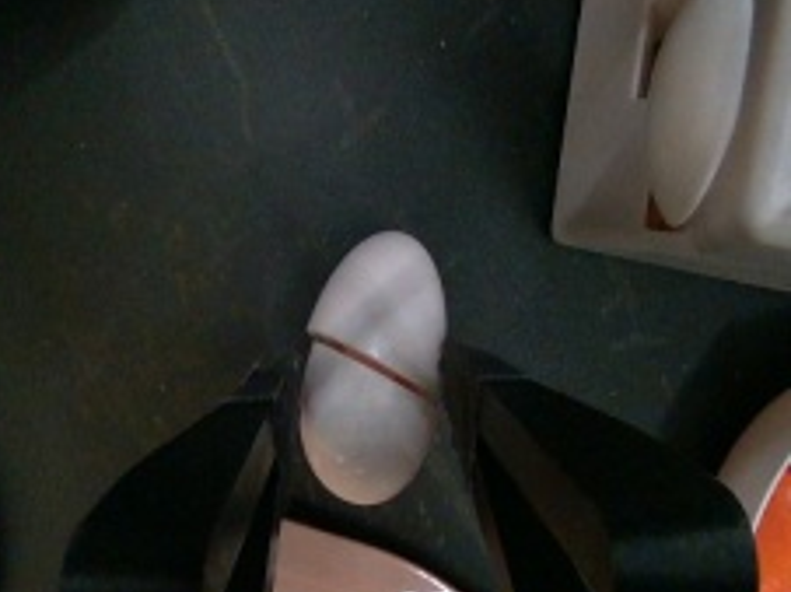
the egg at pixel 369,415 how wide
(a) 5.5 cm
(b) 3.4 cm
b
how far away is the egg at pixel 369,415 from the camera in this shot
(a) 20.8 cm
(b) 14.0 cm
b
